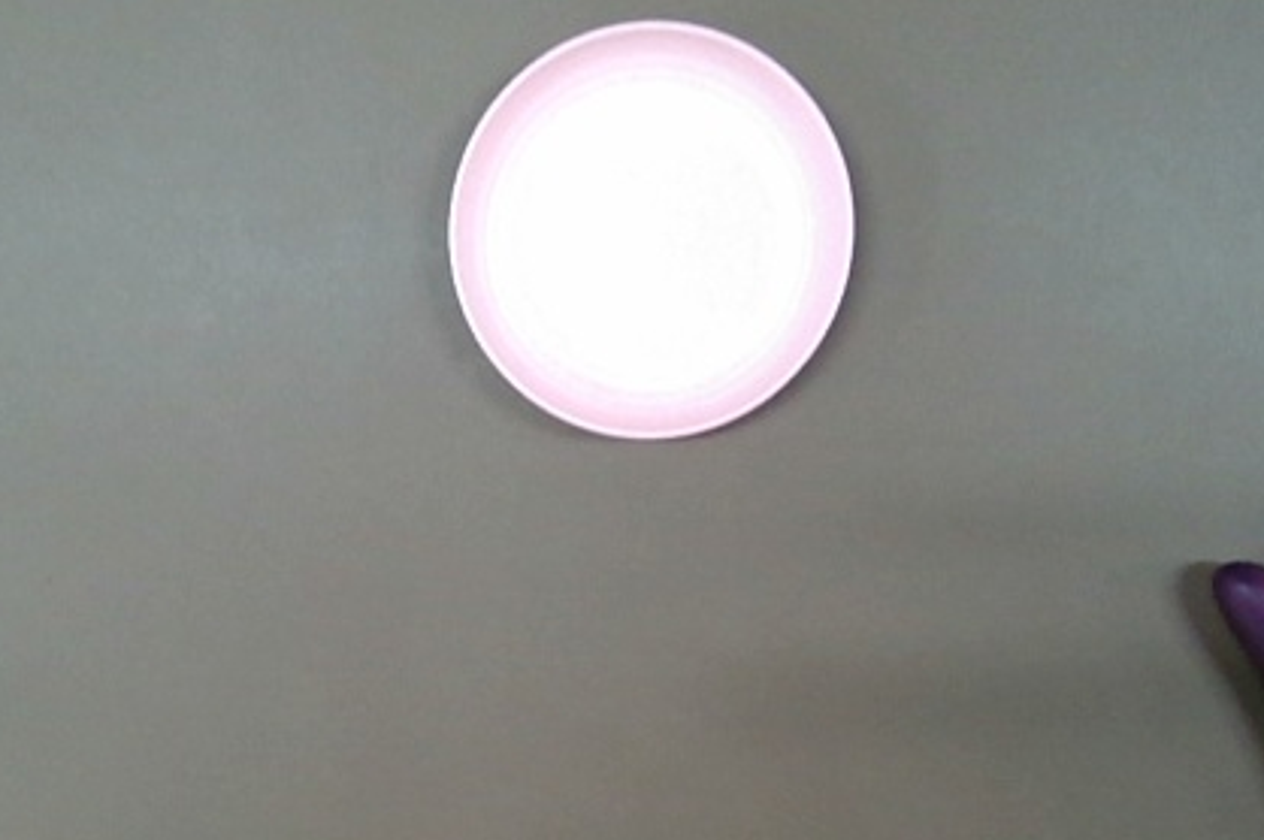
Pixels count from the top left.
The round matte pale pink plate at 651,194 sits 23.1 inches from the camera.
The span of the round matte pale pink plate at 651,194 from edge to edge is 7.7 inches.
